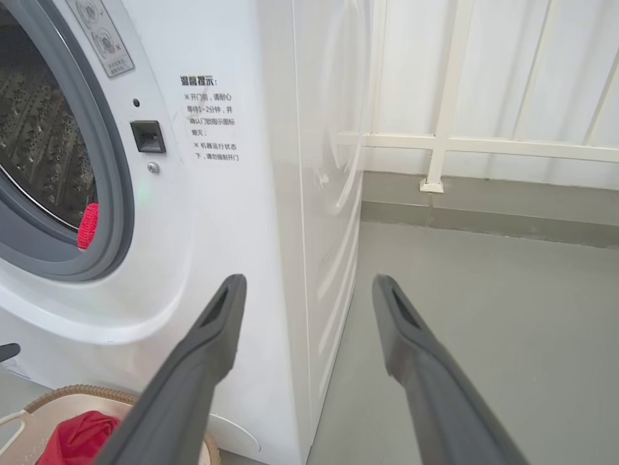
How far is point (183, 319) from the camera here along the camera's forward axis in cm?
29.3

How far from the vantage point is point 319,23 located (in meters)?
0.248

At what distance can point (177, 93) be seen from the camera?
0.184 metres

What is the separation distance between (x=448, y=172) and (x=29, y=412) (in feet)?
4.315

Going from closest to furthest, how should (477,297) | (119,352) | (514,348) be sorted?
(119,352) → (514,348) → (477,297)

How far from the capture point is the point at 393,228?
106.2 cm

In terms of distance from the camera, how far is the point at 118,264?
0.313 metres

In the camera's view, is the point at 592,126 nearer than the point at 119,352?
No

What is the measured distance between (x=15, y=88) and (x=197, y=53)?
589mm

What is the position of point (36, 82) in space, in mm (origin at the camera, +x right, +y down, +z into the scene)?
(-493, -271, 560)

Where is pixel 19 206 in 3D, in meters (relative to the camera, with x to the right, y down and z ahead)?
(-0.400, -0.036, 0.417)

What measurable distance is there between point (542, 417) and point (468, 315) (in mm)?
243

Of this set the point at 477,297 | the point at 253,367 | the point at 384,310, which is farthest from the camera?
the point at 477,297

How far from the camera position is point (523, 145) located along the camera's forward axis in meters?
1.009

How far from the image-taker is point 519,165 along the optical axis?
114.9cm

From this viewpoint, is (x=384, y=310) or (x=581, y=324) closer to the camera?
(x=384, y=310)

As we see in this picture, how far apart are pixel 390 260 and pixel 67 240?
0.747 m

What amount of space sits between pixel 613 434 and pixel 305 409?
51.5cm

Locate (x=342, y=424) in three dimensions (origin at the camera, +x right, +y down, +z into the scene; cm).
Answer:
(5.4, 31.7, 50.2)

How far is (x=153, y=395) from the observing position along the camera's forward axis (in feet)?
0.203

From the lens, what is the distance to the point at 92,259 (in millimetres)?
315

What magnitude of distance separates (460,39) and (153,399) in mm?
1121

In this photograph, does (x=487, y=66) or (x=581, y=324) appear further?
(x=487, y=66)
